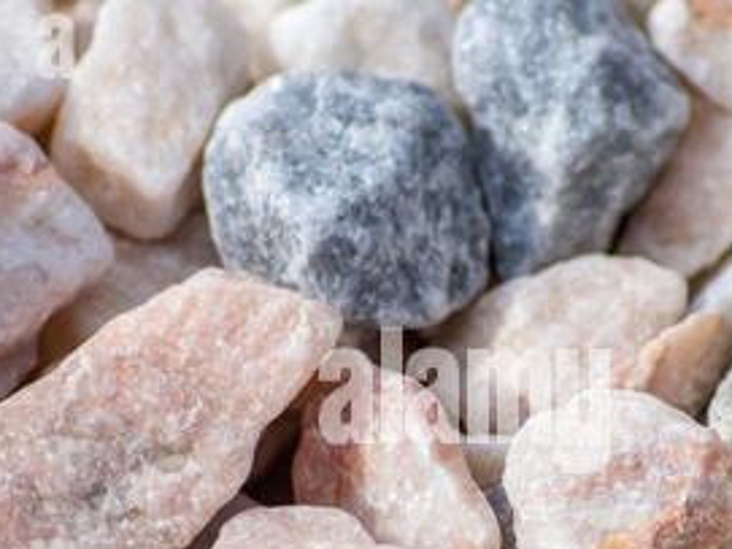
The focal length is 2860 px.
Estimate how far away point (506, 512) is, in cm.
20.1
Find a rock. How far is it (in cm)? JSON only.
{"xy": [87, 488], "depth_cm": 19.4}
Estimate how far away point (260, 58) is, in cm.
22.5
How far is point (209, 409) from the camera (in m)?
0.20
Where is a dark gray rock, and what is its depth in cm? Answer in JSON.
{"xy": [349, 196], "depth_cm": 20.8}
